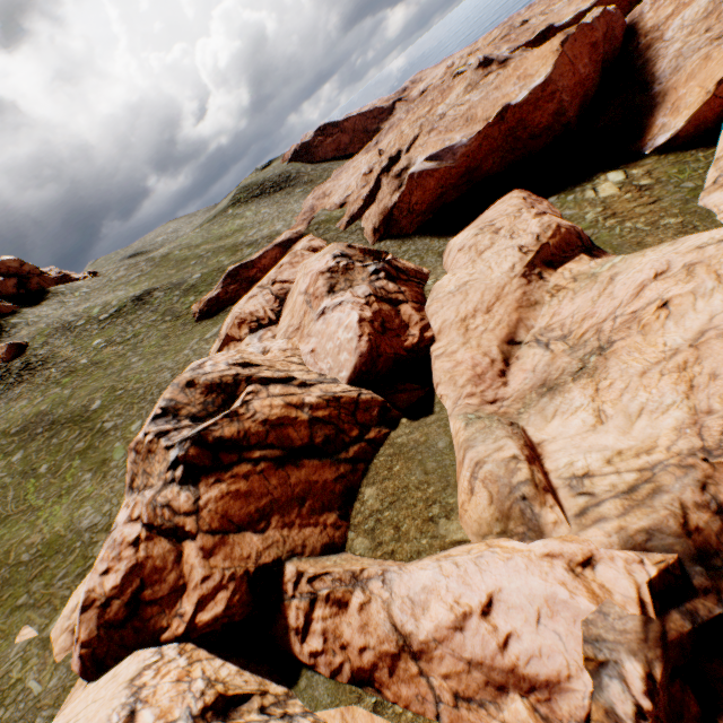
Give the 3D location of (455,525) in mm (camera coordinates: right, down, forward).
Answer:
(4104, 7151, 15727)

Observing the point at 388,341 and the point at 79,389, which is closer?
the point at 388,341

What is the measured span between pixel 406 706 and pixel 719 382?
1564 centimetres

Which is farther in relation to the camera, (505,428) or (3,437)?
(3,437)

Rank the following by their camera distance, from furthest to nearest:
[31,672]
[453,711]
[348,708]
1. [31,672]
2. [348,708]
3. [453,711]

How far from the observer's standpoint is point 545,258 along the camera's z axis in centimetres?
2370

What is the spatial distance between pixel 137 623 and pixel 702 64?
5539 cm

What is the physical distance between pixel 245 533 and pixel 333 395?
323 inches

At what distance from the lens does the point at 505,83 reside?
40.1 meters

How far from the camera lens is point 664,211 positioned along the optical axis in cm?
2650

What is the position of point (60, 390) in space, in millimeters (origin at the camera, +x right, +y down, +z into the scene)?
(-31178, 2983, 37438)

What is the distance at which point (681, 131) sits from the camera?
30.8 m

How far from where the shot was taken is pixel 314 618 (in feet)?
46.4

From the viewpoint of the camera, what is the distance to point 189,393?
20422mm

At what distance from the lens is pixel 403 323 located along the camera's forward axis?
968 inches

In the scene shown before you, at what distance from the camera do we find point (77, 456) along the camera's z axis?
28453 millimetres

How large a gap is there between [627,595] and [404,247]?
108 ft

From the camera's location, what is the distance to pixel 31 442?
32062mm

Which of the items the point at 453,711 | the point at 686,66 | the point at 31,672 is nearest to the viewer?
the point at 453,711

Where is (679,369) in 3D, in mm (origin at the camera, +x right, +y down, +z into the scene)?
(12192, 325, 13859)

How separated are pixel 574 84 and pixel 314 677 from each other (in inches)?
2106

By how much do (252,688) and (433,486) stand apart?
10253 millimetres
